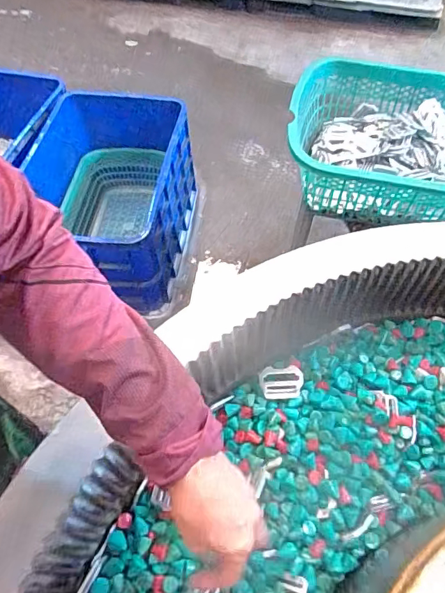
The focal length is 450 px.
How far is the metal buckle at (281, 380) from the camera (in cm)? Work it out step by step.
Edge pixels: (259, 382), (303, 382)
True size: about 5.9 cm
Apparent size = 303 - 259 = 44 px
Distance from the camera = focal length * true size / apparent size = 450 * 5.9 / 44 = 60.3 cm
